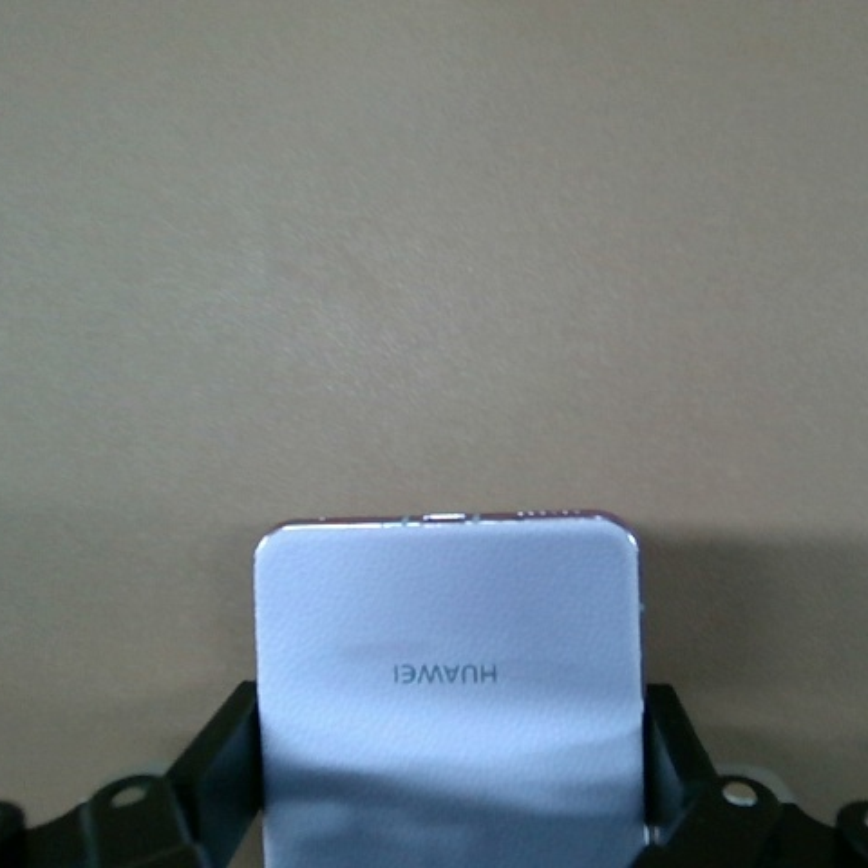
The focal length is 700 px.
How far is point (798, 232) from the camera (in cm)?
14.7
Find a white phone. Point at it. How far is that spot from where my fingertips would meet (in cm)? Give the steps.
Where the fingertips would meet: pixel (457, 706), depth ≈ 16.4 cm
White phone: pixel (452, 679), depth ≈ 12.9 cm
Forward = object depth - fingertip depth = 12.9 - 16.4 = -3.5 cm
Right of the fingertips ≈ 0.1 cm
Down from the fingertips ≈ -1.8 cm
Total distance = √(forward² + right² + down²) = √((-3.5)² + 0.1² + (-1.8)²) = 3.9 cm
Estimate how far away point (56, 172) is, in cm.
15.3
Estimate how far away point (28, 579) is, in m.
0.153
